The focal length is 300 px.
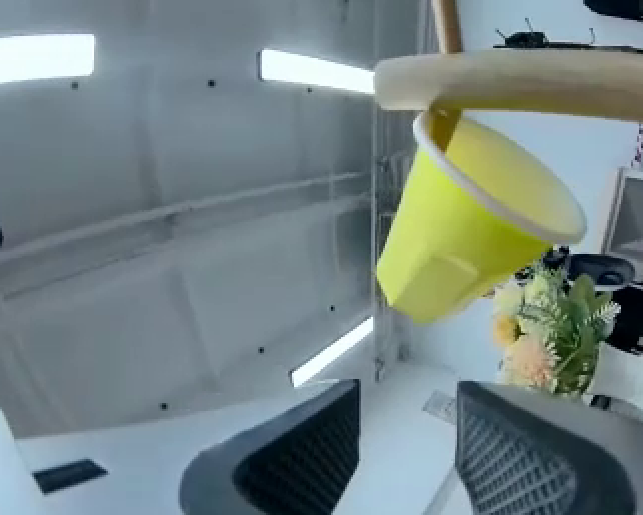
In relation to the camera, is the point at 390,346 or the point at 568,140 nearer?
the point at 568,140

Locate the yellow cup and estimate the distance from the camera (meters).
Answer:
(464, 218), 0.080 meters

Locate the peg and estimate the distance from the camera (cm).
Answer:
[614,90], 5.0 cm

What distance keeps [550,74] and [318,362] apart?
2.965 metres

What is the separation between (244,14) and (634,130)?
3730 millimetres

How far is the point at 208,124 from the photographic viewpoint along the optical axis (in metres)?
2.417

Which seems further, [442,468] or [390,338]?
[390,338]

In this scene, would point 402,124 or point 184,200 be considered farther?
point 402,124

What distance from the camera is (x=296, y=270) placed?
10.675 ft

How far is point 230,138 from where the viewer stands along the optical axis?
256.5 centimetres

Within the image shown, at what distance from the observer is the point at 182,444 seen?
252.4 cm

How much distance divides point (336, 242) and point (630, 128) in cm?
332.9

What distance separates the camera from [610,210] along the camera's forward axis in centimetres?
153.4

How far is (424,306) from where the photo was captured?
0.122 metres

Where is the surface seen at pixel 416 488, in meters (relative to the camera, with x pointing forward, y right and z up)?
(2.788, 0.868, -2.557)

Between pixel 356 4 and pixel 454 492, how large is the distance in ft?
18.922

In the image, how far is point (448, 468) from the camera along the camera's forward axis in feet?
9.524

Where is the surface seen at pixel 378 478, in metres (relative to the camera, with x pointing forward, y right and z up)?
(2.990, 0.492, -2.486)

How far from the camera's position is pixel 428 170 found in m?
0.089
